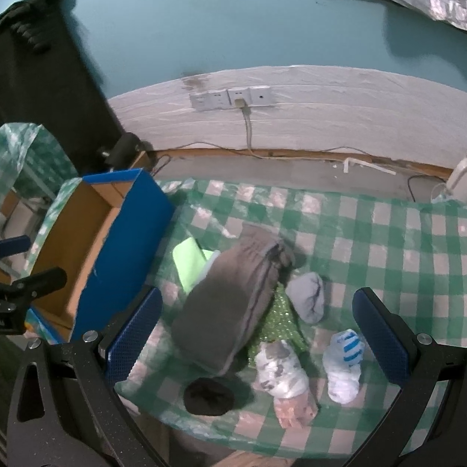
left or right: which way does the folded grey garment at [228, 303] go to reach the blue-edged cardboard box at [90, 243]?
Left

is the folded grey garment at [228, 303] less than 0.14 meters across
Yes

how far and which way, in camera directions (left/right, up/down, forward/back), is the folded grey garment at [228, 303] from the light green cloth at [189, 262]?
0.068 meters to the right, 0.040 meters down, 0.067 meters back

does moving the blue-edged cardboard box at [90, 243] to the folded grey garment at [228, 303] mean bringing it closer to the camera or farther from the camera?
Closer

